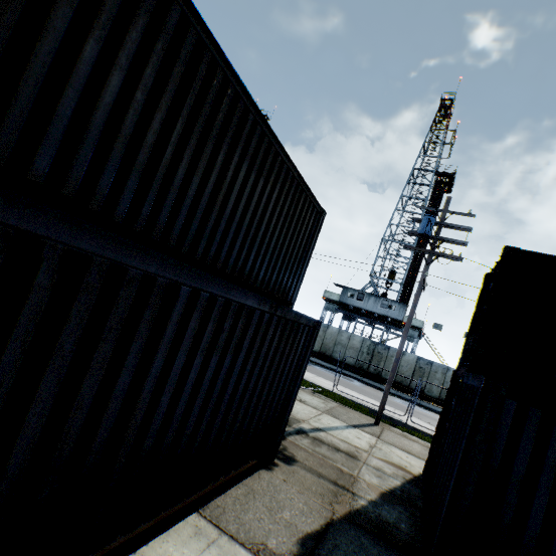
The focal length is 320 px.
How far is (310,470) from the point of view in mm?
6574

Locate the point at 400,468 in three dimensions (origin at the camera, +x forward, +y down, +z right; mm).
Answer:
(8466, 5220, 3369)

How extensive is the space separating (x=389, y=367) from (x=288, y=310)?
25.8 meters

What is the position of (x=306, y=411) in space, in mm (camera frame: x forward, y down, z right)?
(10880, 4624, 981)

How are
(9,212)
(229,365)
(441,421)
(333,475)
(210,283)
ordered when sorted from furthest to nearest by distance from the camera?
(441,421), (333,475), (229,365), (210,283), (9,212)

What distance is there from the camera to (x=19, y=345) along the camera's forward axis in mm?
2015

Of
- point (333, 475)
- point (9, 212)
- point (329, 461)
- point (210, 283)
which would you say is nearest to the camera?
point (9, 212)

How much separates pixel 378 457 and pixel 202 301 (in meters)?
8.01

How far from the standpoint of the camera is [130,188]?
3972mm

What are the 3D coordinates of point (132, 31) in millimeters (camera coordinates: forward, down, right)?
(3560, -2573, -1519)

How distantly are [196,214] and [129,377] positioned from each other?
2851 mm

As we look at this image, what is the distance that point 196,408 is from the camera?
377 centimetres

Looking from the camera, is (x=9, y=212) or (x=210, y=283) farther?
(x=210, y=283)

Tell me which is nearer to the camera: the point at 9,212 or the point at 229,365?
the point at 9,212

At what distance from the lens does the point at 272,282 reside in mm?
7642

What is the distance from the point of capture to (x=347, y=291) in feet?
114

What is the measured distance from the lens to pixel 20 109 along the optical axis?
116 inches

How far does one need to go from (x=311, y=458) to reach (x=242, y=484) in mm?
2417

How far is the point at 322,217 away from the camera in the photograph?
904 centimetres

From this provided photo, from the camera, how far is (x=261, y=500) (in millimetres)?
4981

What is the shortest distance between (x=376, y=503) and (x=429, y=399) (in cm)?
2333

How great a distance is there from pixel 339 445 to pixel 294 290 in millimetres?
4465

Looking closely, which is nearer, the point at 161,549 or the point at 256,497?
the point at 161,549
